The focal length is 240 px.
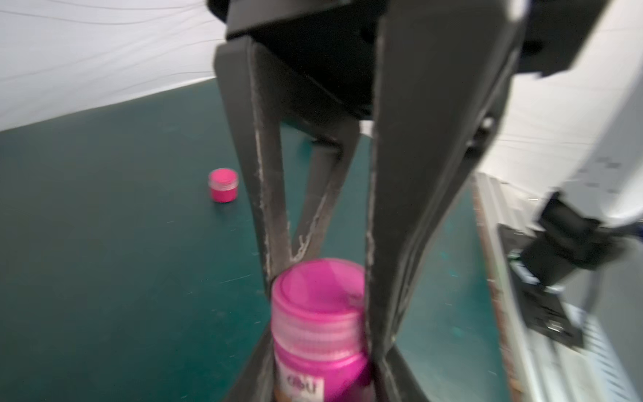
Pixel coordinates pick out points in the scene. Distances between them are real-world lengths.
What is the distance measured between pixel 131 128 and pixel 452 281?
559 millimetres

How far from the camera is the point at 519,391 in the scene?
10.11 inches

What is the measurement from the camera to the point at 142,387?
19.4 centimetres

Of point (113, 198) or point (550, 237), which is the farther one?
point (550, 237)

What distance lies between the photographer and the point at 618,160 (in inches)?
10.57

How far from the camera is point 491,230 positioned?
1.473 ft

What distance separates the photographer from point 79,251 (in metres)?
0.26

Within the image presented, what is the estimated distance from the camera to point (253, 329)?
240mm

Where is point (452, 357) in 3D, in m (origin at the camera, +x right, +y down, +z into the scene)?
(0.141, 0.158, 0.265)

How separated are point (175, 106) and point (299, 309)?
56.9cm

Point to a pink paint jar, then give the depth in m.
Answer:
(317, 380), 0.068 m

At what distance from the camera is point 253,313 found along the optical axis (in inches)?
9.86

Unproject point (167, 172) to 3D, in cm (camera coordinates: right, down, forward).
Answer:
(-22.6, -4.0, 36.6)

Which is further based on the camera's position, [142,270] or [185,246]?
[185,246]

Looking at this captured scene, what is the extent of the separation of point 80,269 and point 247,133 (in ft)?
0.92

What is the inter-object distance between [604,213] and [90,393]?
1.721 feet

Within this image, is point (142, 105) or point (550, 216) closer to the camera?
point (550, 216)

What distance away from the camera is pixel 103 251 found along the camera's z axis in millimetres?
262
